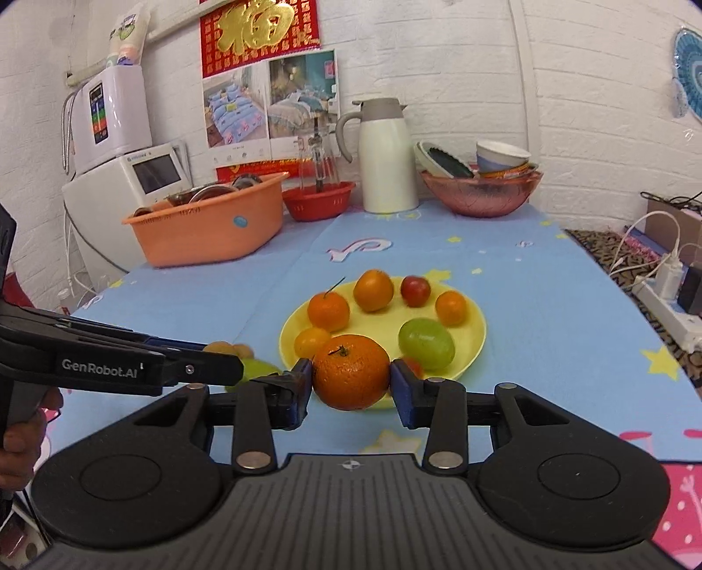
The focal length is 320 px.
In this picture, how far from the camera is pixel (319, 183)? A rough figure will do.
0.70 meters.

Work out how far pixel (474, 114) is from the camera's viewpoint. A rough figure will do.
0.66 meters.

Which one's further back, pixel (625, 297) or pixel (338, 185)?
Pixel (338, 185).

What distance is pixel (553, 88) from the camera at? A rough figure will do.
0.57 meters.

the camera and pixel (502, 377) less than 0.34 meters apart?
Yes.

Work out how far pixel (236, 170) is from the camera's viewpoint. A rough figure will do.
0.84 meters.

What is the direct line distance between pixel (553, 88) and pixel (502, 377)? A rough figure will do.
0.74 meters.

